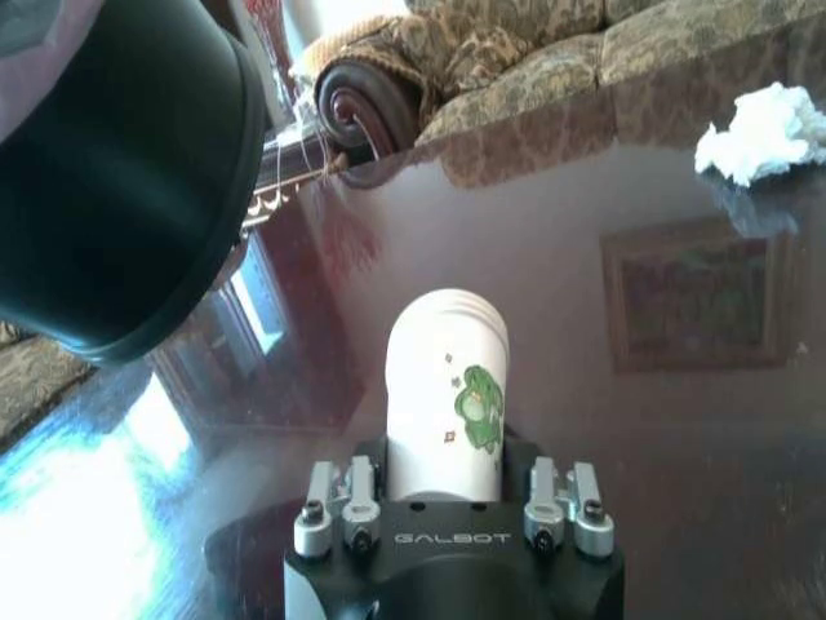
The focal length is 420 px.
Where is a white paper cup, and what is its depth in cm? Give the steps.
Location: (443, 389)
Edge pixels: (388, 393), (505, 397)
Size in the image = sqrt((505 - 388)**2 + (397 - 393)**2) = 117 px
Physical size ~ 6.2 cm
Distance from the camera = focal length * physical size / size in the image = 420 * 6.2 / 117 = 22.3 cm
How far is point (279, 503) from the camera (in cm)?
32.3
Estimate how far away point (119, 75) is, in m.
0.20
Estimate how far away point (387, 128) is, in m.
1.40
